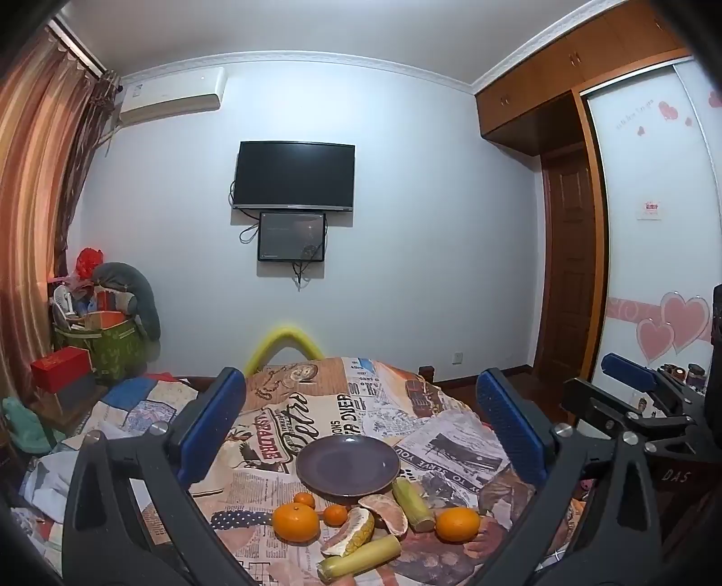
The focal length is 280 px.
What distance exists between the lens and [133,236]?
52.94 inches

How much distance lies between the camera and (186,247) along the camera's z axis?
4.794 ft

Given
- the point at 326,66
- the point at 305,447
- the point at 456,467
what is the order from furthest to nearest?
the point at 326,66, the point at 305,447, the point at 456,467

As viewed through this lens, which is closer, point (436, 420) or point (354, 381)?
point (436, 420)

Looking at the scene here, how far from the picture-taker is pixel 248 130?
1472mm

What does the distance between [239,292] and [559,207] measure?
2518mm

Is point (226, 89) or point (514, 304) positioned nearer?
point (226, 89)

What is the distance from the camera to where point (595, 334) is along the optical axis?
3.348 ft

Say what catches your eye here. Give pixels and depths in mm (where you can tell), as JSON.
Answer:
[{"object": "newspaper-print cloth", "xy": [456, 446], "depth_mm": 523}, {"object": "green bag", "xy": [108, 343]}, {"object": "empty dark purple plate", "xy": [348, 464], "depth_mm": 457}]

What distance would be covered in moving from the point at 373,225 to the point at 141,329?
5.405ft

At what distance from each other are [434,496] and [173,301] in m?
1.742

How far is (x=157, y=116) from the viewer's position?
1.269 metres

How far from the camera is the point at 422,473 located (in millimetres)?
427

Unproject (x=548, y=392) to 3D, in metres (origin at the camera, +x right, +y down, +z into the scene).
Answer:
(1.512, 0.827, 1.762)

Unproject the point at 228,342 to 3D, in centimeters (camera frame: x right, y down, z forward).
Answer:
(-84.0, 32.5, 158.3)

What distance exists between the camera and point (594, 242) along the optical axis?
1503mm

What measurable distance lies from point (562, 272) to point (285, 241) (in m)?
2.115

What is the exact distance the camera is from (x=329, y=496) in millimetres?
362
